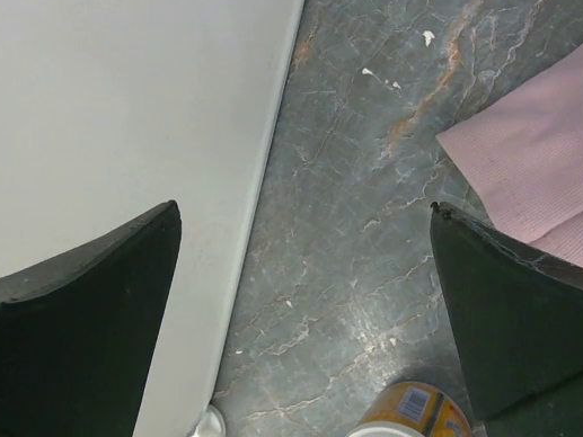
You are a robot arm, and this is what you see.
Would the pink cloth at x=565, y=160 have to move leftward in the picture to reach its centre?
A: no B: yes
B: yes
To blur out the can at x=411, y=409 for privacy, which half of the image can stay sharp, right or left?
A: right B: left
B: left
Would taping a card over the right half of the image leave the can at x=411, y=409 mostly uncovered?
A: no B: yes
A: no
